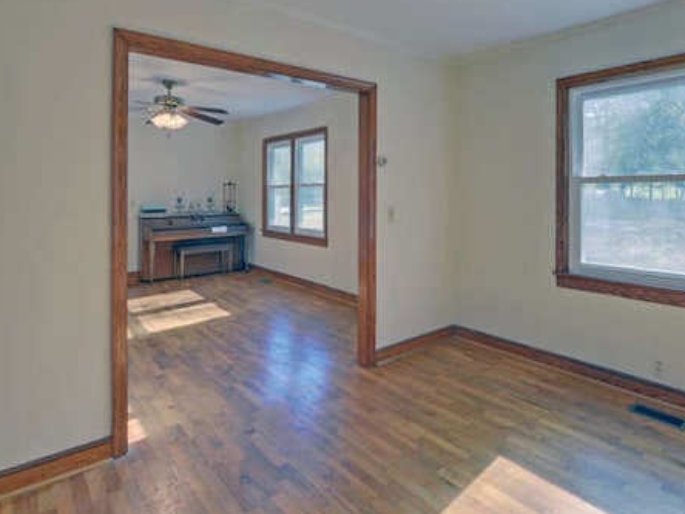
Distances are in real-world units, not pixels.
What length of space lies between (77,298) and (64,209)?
0.44 meters

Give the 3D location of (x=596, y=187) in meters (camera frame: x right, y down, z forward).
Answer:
(1.85, -0.51, 3.15)

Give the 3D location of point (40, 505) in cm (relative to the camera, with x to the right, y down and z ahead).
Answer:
(-129, 108, 220)

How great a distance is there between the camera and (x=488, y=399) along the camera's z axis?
2.99 m

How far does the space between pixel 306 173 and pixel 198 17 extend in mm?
4085

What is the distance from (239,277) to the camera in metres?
7.62

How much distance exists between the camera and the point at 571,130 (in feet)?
10.6

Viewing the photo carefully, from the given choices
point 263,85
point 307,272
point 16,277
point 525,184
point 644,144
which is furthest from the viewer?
point 307,272

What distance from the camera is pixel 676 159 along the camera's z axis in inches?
106

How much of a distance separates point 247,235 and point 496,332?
5249 mm

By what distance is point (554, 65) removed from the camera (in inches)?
129

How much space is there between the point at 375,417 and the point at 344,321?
2.22 metres

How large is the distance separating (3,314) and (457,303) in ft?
10.7

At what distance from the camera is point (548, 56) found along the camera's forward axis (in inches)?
130

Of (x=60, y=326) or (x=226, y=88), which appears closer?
(x=60, y=326)

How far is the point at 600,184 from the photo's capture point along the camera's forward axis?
3116mm

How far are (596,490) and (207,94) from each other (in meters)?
5.65

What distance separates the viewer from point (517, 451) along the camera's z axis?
236 centimetres

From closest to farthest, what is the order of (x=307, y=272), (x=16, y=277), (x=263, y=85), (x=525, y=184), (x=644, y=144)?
1. (x=16, y=277)
2. (x=644, y=144)
3. (x=525, y=184)
4. (x=263, y=85)
5. (x=307, y=272)

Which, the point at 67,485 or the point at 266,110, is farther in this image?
the point at 266,110

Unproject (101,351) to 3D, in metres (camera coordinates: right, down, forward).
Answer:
(-1.20, 0.48, 2.52)

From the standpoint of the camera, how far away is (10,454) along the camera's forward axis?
2324 millimetres
